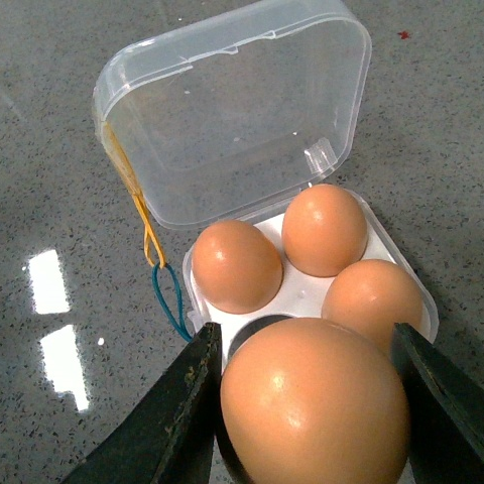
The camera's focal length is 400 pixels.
[request] How wide is the top egg located at column 326, row 224 where the fingers would close on it?
[reply] Around 1.5 in across.
[request] How far away from the viewer does the top egg located at column 326, row 224 sit?
[reply] It's 7.0 in away.
